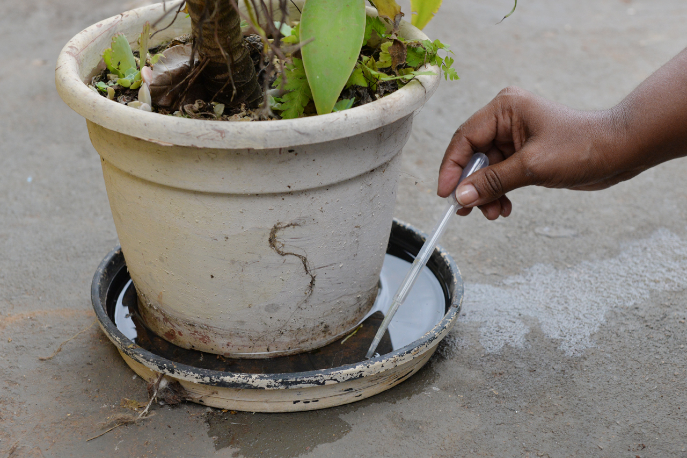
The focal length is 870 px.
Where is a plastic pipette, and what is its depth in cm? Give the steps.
Location: (426, 250)
Opposite edges: (367, 357), (480, 152)
Apparent size = √((480 − 367)² + (357 − 152)²) = 234 px
True size ≈ 14.5 cm
Depth = focal length × true size / apparent size = 870 × 14.5 / 234 = 53.9 cm
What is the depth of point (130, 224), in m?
0.501
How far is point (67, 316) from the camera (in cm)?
59.8
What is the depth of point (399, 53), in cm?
49.4
